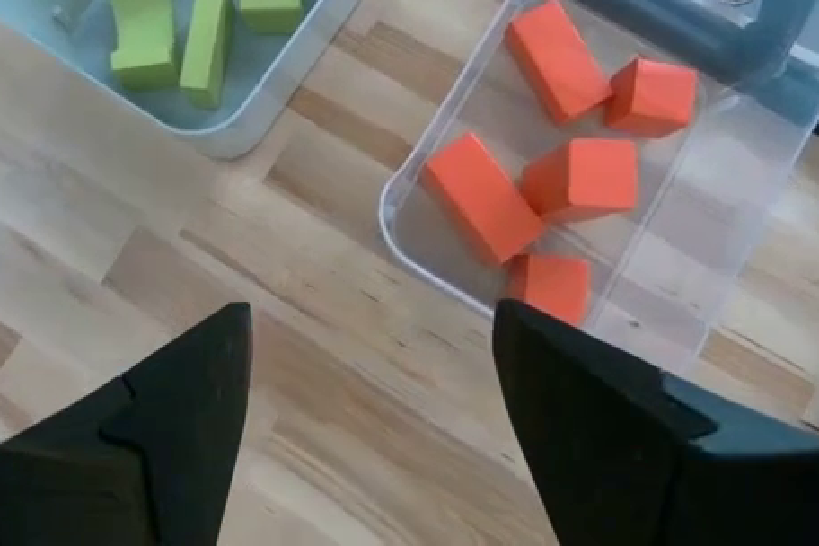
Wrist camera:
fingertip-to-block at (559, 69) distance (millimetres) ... 247
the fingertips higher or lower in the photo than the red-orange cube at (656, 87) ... lower
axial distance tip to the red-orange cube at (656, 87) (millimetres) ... 200
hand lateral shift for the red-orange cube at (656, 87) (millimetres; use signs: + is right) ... 155
